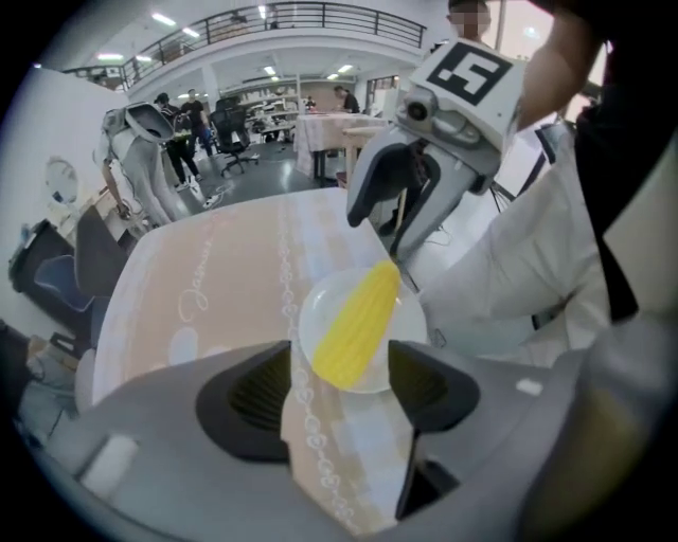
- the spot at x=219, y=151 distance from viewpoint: 186.1 cm
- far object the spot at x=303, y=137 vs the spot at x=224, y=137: The spot at x=224, y=137
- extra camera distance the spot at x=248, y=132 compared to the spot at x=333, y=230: 167.1 cm
